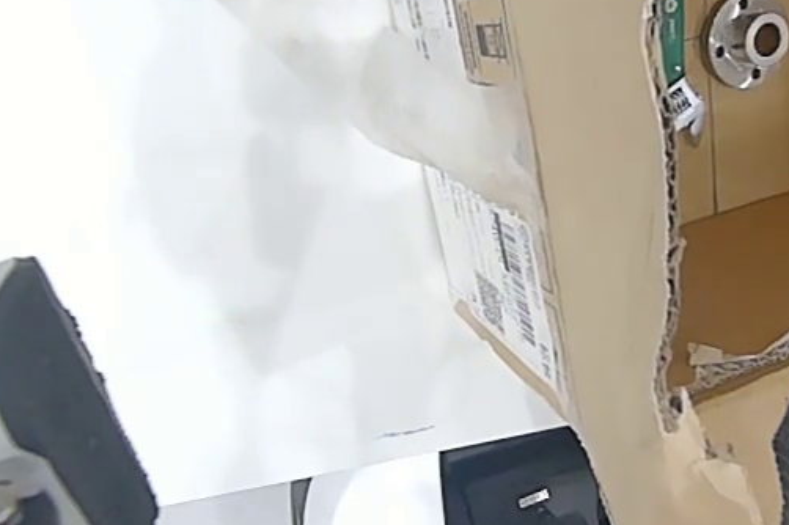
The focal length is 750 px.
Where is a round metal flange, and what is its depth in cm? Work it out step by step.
Location: (748, 38)
Opposite edges: (712, 70), (775, 7)
Span in pixels = sqrt((775 - 712)^2 + (70 - 7)^2) = 89 px
True span: about 5.0 cm
Distance from the camera = focal length * true span / span in pixels = 750 * 5.0 / 89 = 42.1 cm
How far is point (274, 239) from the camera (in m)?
0.398
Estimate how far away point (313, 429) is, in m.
0.439
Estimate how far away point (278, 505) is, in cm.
114.7
